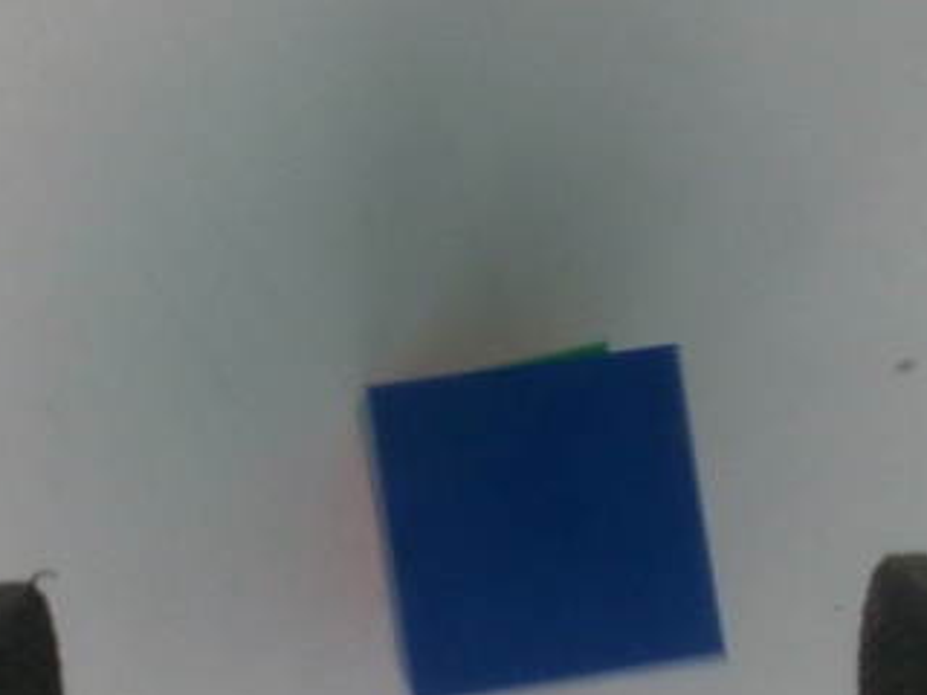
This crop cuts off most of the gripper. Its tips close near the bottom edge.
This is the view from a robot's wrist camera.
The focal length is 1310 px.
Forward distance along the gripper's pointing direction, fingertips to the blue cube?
8.7 cm.
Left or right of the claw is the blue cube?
Right.
